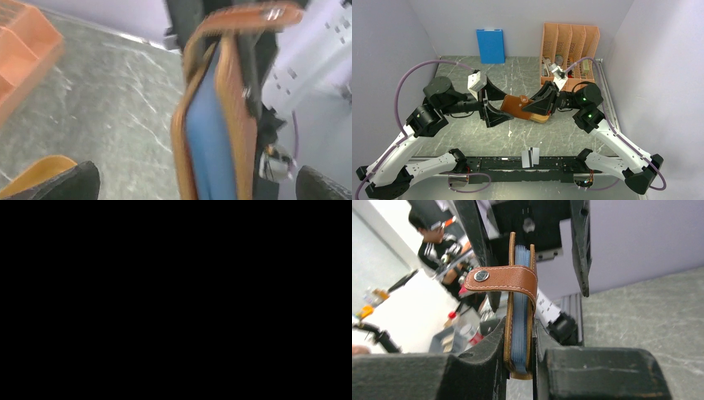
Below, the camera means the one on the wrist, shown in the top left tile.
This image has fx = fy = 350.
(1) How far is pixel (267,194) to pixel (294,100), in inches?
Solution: About 7.5 in
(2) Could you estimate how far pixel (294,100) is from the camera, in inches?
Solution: About 21.4 in
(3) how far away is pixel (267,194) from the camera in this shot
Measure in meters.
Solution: About 0.614 m
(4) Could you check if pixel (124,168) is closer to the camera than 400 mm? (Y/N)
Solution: N
